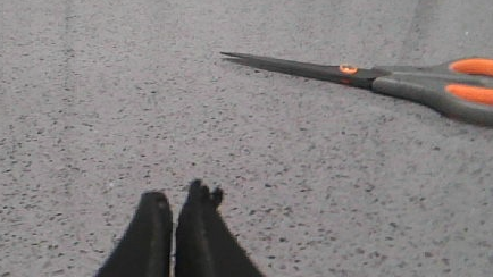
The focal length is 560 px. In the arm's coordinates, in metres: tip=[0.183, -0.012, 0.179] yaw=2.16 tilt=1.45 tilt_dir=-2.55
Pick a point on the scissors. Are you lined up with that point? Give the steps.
Scissors: at (477, 90)
Where the gripper would land if it went straight down: below the picture
Error right in the picture ≈ 0.176 m
Error up in the picture ≈ 0.189 m
Picture right, in the arm's axes = (cos(yaw), sin(yaw)) = (cos(2.16), sin(2.16)) = (-0.556, 0.831)
Picture up, in the arm's axes = (-sin(yaw), cos(yaw)) = (-0.831, -0.556)
Move = error right · picture right + error up · picture up = 0.176 · (-0.556, 0.831) + 0.189 · (-0.831, -0.556) = (-0.255, 0.041) m
Target = tip + move = (0.183, -0.012) + (-0.255, 0.041) = (-0.072, 0.029) m
Distance to move = √((-0.255)² + 0.041²) = 0.258 m
Lined up (within 0.02 m)? 0.258 ≥ 0.02, so no
